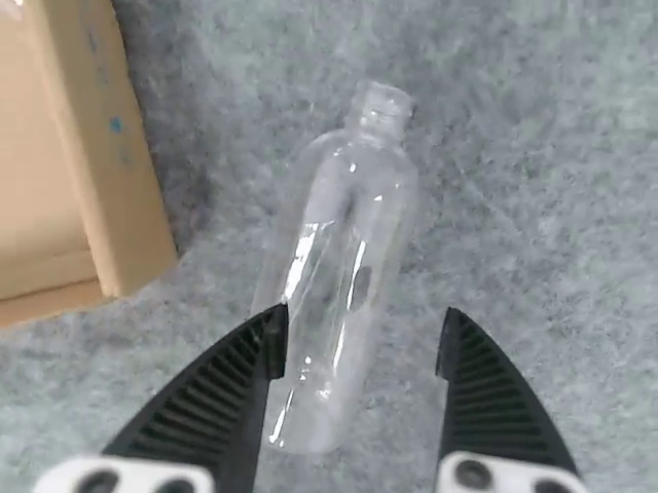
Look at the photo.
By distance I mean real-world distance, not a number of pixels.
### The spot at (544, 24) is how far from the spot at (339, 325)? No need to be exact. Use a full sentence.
The straight-line distance between the spot at (339, 325) and the spot at (544, 24) is 13 centimeters.

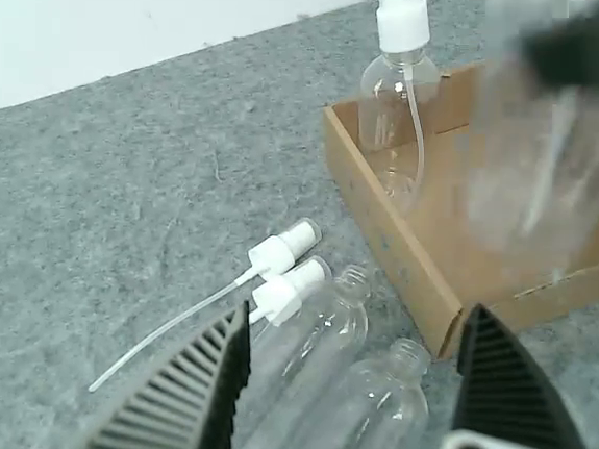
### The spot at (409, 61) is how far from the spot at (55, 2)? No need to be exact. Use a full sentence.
The straight-line distance between the spot at (55, 2) and the spot at (409, 61) is 29 centimeters.

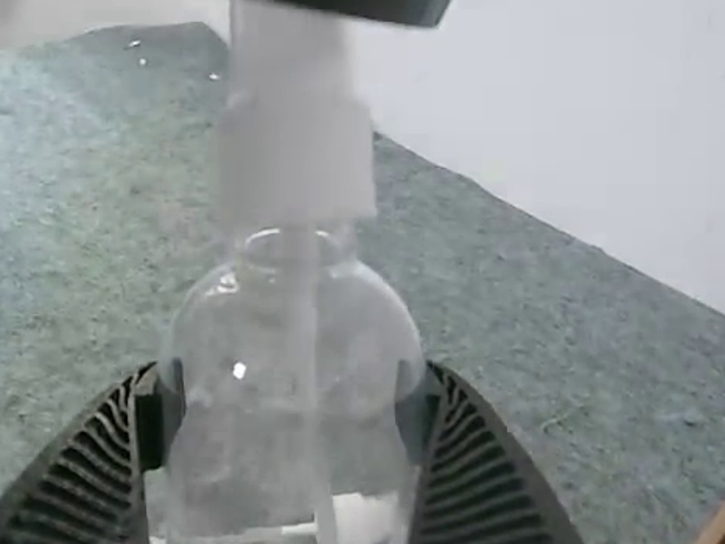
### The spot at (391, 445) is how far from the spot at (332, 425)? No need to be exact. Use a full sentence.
The straight-line distance between the spot at (332, 425) and the spot at (391, 445) is 1 centimeter.

